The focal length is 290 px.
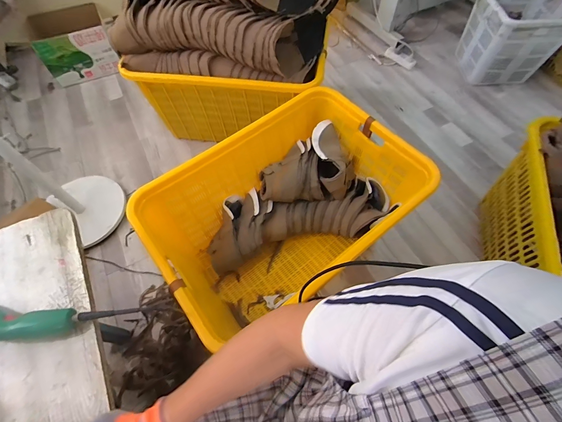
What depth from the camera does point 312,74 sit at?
3.519ft

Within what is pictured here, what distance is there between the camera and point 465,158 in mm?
1254

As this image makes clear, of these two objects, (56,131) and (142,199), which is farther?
(56,131)

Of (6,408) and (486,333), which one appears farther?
(6,408)

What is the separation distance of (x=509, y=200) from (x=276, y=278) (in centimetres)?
83.0

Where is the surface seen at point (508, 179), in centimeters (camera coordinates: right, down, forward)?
(78.7, -10.9, 99.6)

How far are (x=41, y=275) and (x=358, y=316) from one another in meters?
0.592

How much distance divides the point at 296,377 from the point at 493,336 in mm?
373

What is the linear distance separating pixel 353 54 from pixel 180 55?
3.601ft

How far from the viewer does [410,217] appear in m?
1.167

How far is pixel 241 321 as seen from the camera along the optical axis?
3.192ft

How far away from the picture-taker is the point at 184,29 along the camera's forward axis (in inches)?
38.87

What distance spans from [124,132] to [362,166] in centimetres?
124.0

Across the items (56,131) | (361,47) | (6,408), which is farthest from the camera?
(361,47)

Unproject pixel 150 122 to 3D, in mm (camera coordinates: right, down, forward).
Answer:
(-703, -478, 1552)

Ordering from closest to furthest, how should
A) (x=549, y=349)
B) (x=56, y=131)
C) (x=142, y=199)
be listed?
1. (x=549, y=349)
2. (x=142, y=199)
3. (x=56, y=131)

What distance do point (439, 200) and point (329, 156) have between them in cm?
58.5

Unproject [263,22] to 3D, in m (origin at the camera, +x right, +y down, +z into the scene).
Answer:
(-0.058, -0.618, 0.943)

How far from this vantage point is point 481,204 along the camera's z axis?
1.155 metres

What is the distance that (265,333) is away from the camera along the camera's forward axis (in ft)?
1.174

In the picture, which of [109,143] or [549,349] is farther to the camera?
[109,143]

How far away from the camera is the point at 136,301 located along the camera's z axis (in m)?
1.058

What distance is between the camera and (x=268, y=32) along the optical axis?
2.987 ft
